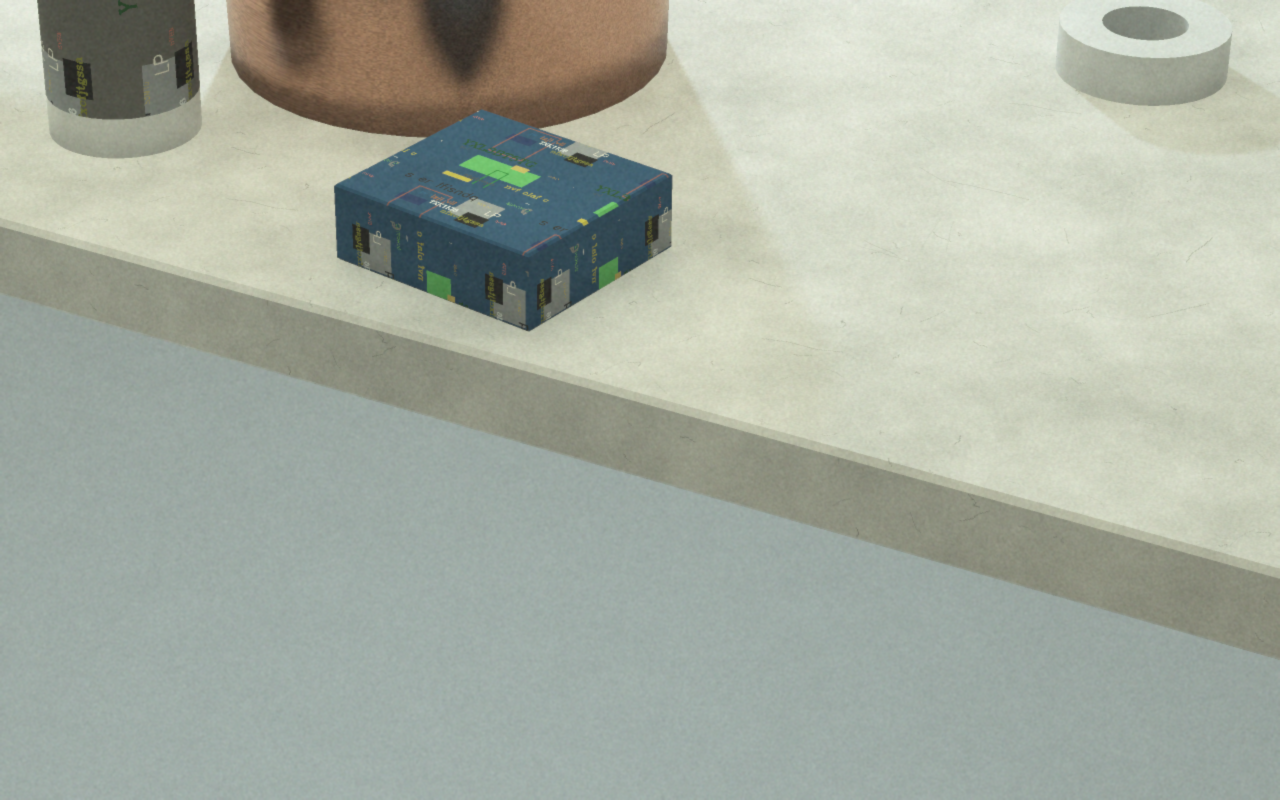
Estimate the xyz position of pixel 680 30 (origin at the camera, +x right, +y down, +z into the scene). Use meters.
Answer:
(0.015, -0.141, 1.219)

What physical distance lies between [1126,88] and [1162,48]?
2.0 centimetres

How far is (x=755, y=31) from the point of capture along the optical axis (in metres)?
1.219

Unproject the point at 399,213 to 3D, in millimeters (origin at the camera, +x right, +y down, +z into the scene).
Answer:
(-77, -60, 1024)

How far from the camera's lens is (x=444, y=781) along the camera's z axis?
7.056ft

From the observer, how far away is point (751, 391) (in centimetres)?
97.8

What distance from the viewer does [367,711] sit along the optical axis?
2.220m

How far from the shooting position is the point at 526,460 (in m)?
2.515

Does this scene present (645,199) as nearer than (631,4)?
Yes

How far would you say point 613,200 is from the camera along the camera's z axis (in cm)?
102.9

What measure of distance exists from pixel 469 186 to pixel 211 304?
0.306 feet

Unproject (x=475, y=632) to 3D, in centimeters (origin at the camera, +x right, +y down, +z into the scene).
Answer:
(-11.9, 16.8, 230.6)

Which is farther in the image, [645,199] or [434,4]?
[434,4]

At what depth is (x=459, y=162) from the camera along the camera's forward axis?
105.2cm

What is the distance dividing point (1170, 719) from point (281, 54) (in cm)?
123.8

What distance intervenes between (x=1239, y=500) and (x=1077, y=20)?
12.14 inches

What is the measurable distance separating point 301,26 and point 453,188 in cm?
12.7

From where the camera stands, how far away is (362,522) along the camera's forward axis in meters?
2.434

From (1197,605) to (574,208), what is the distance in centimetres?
24.5

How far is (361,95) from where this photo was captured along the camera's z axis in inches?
44.49
